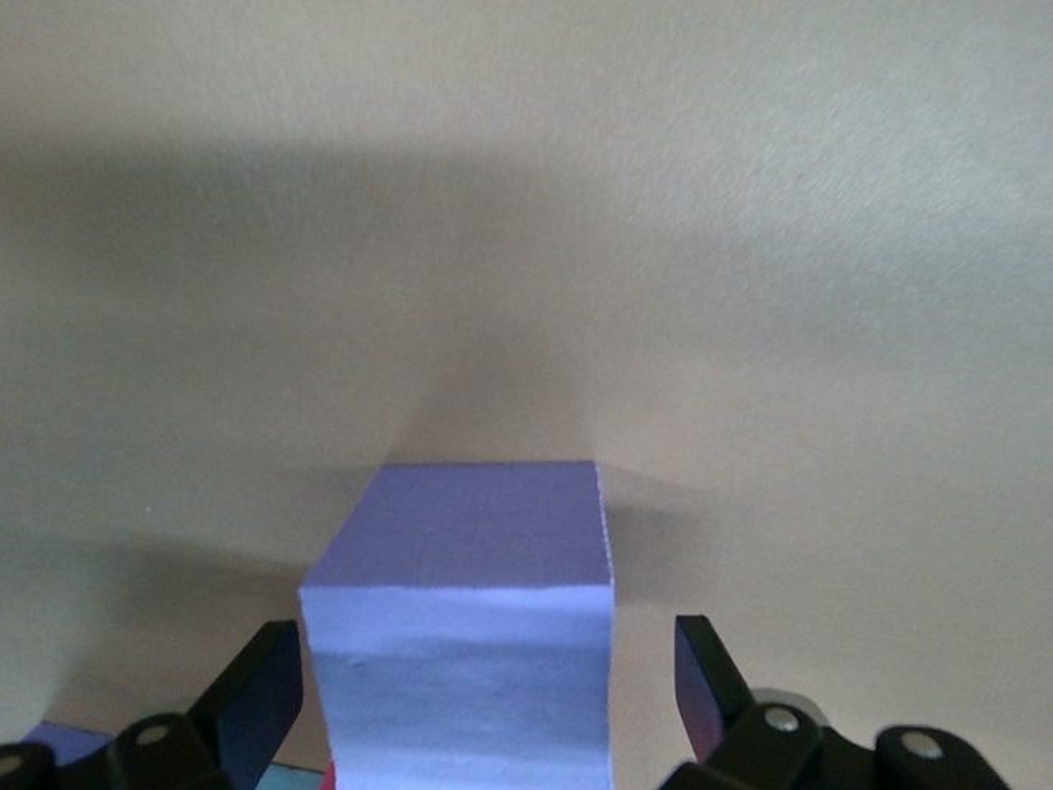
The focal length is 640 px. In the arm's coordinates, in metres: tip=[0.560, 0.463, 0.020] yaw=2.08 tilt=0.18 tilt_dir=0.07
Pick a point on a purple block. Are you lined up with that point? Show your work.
Purple block: at (469, 636)
Spot straight below the gripper: (488, 629)
Offset right in the picture ~ 0.003 m
Offset up in the picture ~ 0.028 m
Picture right, in the arm's axes = (cos(yaw), sin(yaw)) = (cos(2.08), sin(2.08)) = (-0.487, 0.873)
Picture up, in the arm's axes = (-sin(yaw), cos(yaw)) = (-0.873, -0.487)
Move = offset right * picture right + offset up * picture up = 0.003 * (-0.487, 0.873) + 0.028 * (-0.873, -0.487) = (-0.026, -0.011) m
New position = tip + move = (0.560, 0.463) + (-0.026, -0.011) = (0.534, 0.452) m
Length of the move = sqrt((-0.026)**2 + (-0.011)**2) = 0.028 m
Lined up (within 0.02 m)? 0.028 >= 0.02, so no
